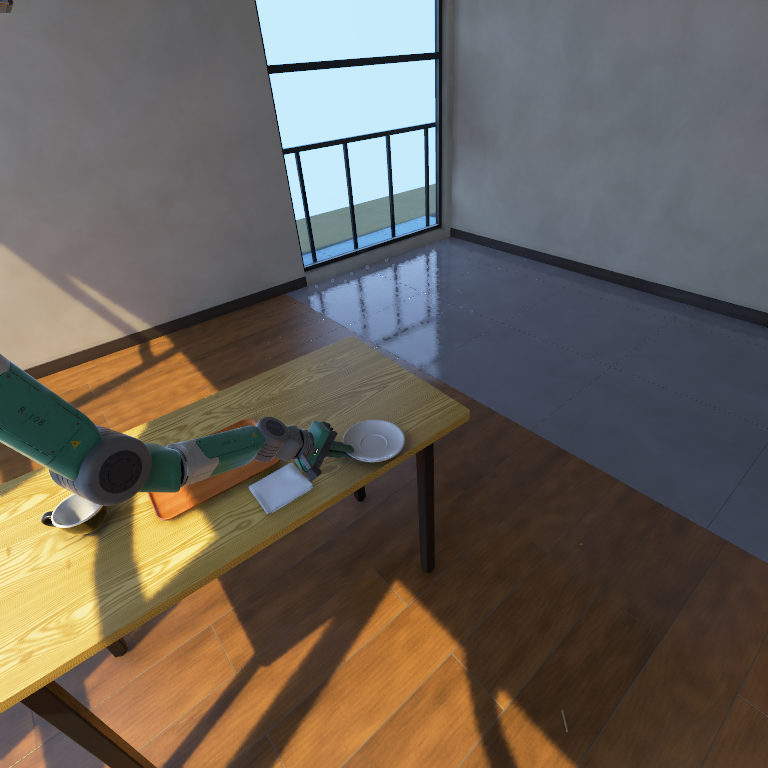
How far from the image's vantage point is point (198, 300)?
3.437 meters

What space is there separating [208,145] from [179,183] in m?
0.326

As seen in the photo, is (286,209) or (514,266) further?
(514,266)

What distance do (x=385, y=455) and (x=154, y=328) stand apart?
2.856 m

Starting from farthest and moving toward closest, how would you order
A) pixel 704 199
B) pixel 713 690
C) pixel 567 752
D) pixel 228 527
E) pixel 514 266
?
pixel 514 266 > pixel 704 199 > pixel 713 690 > pixel 567 752 > pixel 228 527

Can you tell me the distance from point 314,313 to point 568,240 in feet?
7.205

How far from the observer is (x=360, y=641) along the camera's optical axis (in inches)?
58.25

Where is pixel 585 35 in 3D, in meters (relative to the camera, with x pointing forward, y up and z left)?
(3.022, 2.360, -1.365)

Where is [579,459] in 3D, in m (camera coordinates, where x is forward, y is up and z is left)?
(2.063, -0.349, -0.904)

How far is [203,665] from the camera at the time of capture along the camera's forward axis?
145.4 cm

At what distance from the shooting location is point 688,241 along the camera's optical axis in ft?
9.943

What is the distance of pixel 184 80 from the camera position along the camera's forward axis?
2.799m

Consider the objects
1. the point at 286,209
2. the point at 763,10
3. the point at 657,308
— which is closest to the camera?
the point at 763,10

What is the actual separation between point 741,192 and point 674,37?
1.004 metres

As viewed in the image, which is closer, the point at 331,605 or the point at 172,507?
the point at 172,507

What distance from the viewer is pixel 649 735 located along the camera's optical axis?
1225 mm

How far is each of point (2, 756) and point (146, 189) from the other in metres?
2.897

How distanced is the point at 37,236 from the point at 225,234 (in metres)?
1.140

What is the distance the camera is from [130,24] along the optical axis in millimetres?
2537

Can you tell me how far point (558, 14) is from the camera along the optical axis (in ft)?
10.174

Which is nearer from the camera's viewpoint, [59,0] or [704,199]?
[59,0]

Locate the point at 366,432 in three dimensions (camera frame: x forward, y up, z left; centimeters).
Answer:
(118.0, -12.8, 4.6)

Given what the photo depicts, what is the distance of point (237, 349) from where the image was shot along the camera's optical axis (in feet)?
10.260
